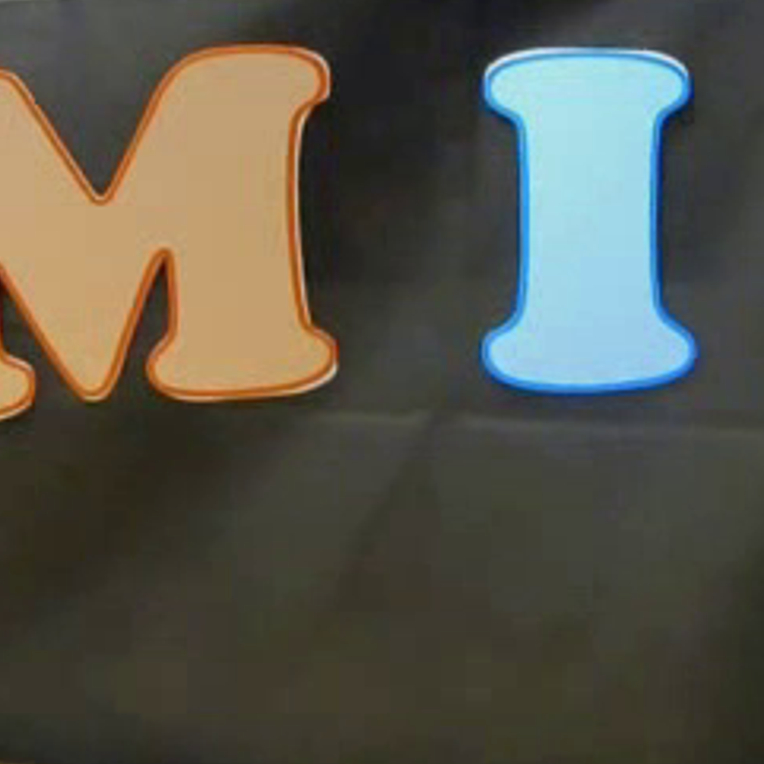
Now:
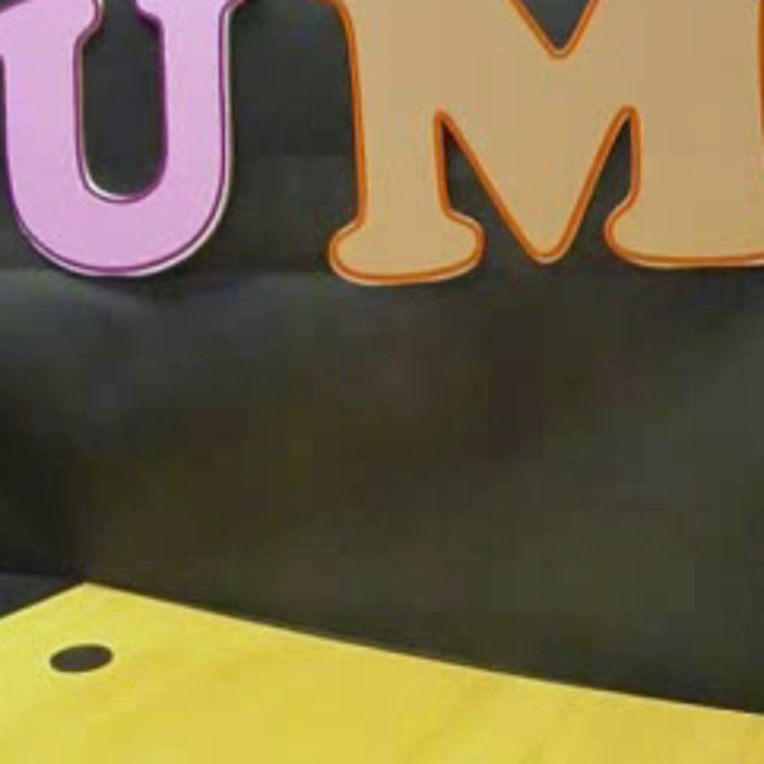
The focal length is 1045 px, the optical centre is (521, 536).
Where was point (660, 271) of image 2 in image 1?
[201, 403]
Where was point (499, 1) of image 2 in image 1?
[45, 149]
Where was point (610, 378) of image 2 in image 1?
[161, 504]
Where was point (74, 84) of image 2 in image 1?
out of view
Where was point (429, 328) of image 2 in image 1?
out of view
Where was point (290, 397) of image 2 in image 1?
out of view
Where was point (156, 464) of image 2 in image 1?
out of view
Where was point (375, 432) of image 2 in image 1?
out of view
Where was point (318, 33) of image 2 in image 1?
out of view
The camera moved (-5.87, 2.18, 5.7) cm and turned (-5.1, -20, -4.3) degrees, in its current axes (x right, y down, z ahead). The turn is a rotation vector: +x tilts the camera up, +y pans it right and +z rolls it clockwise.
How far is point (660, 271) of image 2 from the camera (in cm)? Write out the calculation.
Same point in image 1: (201, 403)
Lens distortion: too large to triangulate
Depth by eye: about 66.1 cm
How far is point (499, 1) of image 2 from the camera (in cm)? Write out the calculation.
Same point in image 1: (45, 149)
Lens distortion: too large to triangulate
Depth by eye: about 64.0 cm
